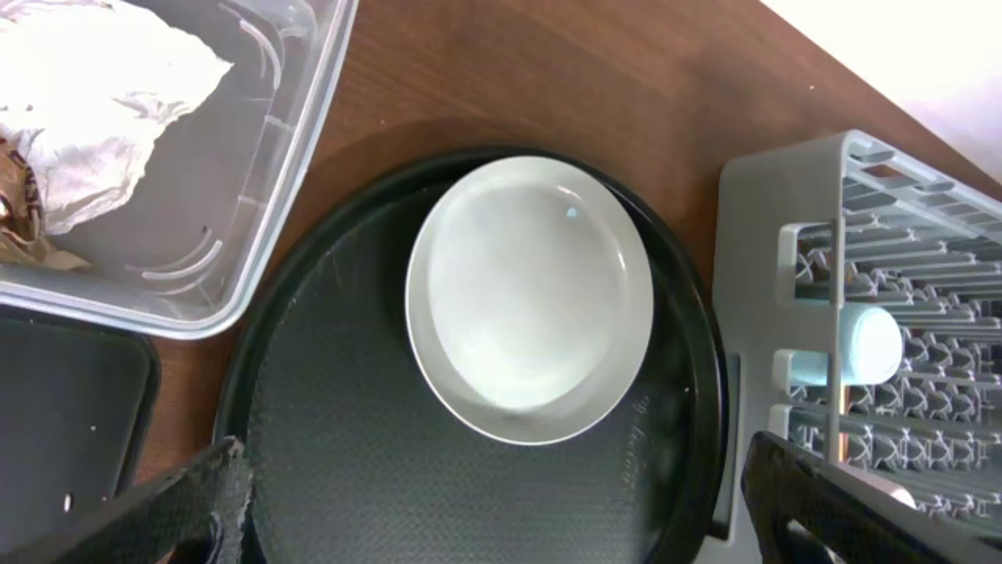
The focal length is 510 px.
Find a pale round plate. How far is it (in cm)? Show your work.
Pixel: (529, 290)
Endpoints: (529, 157), (529, 444)
Size in the image = 444 - 157 = 287 px
True size ≈ 18.9 cm
Distance from the camera = focal length * true size / size in the image = 510 * 18.9 / 287 = 33.6 cm
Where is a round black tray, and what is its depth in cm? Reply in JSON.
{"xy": [387, 486], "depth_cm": 30.0}
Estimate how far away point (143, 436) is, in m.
0.245
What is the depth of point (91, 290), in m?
0.211
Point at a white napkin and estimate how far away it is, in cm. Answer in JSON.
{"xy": [110, 72], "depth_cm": 22.4}
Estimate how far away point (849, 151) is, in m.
0.385
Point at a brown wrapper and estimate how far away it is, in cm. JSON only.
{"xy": [25, 248], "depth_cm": 20.0}
